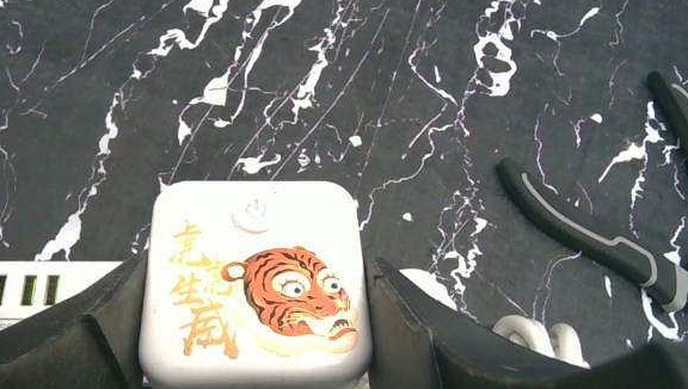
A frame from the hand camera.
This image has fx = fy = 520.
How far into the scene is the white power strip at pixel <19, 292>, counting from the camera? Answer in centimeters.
~19.7 cm

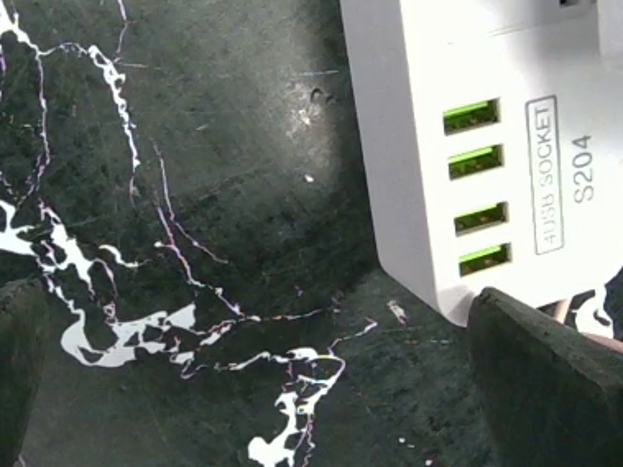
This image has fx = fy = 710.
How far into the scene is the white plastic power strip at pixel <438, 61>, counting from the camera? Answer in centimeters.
~13.5 cm

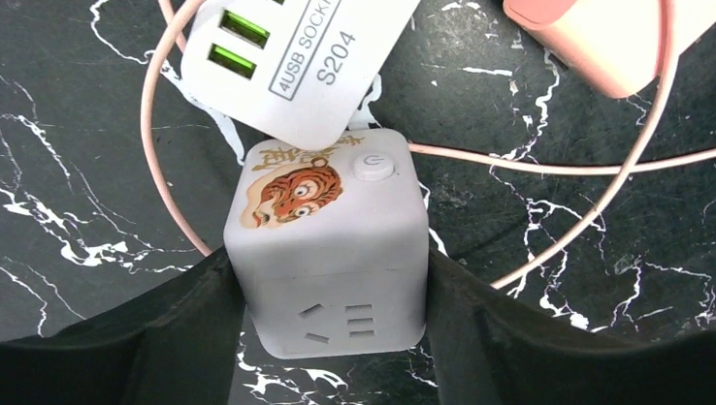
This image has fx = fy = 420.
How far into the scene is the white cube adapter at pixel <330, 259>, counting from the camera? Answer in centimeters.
~11.2 cm

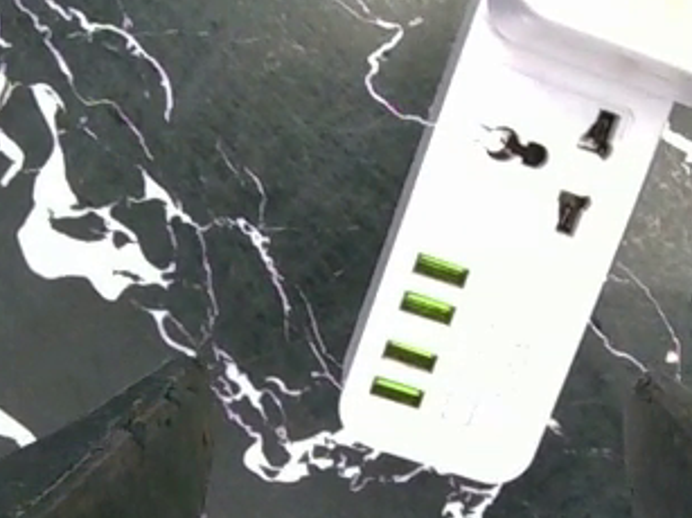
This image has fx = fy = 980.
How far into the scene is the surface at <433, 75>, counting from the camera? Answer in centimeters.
~24.3 cm

